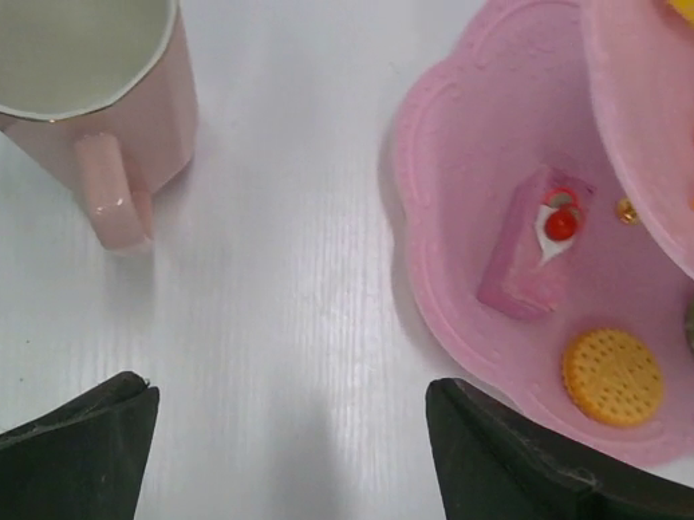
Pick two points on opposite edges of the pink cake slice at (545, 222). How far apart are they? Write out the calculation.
Actual size ≈ 7.1 cm
Opposite edges: (513, 317), (563, 171)
Apparent size = sqrt((563 - 513)^2 + (317 - 171)^2) = 154 px
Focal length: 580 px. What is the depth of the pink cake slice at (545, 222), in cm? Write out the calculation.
Distance = focal length * actual size / apparent size = 580 * 7.1 / 154 = 26.7 cm
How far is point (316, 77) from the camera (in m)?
0.309
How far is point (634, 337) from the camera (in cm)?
29.0
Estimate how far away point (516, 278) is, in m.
0.259
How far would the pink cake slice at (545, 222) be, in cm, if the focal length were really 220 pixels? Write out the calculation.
Distance = focal length * actual size / apparent size = 220 * 7.1 / 154 = 10.1 cm
